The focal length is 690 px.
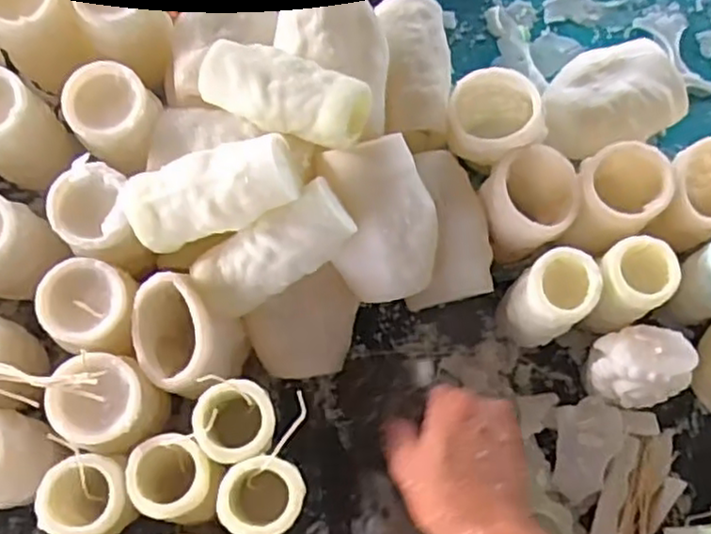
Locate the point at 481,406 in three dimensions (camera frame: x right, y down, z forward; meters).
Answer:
(0.082, 0.091, 0.451)

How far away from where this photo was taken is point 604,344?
509mm

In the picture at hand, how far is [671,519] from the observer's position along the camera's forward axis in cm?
52.8

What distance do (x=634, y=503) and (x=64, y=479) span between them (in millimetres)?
402

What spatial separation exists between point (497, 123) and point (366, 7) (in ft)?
0.512

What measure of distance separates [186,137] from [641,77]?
1.215 ft

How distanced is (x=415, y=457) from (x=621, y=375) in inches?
6.39

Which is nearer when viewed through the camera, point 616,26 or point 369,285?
point 369,285

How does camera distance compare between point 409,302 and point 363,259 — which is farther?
point 409,302

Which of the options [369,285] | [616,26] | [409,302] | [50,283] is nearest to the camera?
[50,283]

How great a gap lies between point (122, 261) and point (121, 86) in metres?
0.126

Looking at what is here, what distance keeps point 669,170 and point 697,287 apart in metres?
0.089

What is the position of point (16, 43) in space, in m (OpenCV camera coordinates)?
(-0.256, -0.169, 0.522)

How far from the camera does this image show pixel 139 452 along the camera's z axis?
1.424ft

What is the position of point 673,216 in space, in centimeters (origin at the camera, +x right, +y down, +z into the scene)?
(24.1, -3.8, 52.3)

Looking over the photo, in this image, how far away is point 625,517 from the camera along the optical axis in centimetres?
51.5

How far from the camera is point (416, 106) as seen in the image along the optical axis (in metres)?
0.540

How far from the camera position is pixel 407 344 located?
567mm

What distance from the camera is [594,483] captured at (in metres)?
0.524

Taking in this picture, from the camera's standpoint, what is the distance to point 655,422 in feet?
1.750

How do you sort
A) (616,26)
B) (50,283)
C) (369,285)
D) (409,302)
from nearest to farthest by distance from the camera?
(50,283) < (369,285) < (409,302) < (616,26)

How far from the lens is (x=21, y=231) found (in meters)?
0.483

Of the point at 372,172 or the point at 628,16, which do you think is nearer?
the point at 372,172
